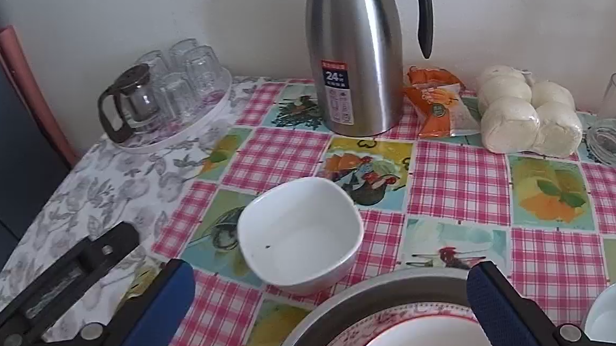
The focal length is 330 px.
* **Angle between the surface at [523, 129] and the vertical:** 0 degrees
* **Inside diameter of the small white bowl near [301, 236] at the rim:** 10.7 cm
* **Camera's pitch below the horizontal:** 45 degrees
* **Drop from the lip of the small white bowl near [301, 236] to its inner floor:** 5.9 cm
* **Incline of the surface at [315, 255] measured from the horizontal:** 2 degrees
